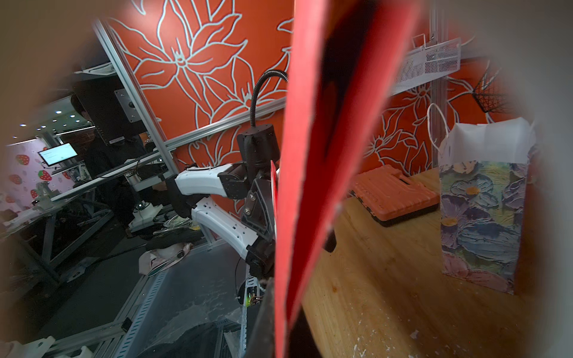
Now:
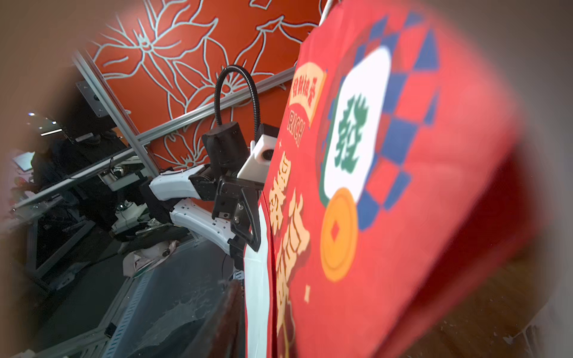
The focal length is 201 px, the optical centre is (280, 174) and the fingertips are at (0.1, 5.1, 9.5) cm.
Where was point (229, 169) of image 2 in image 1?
[261, 170]
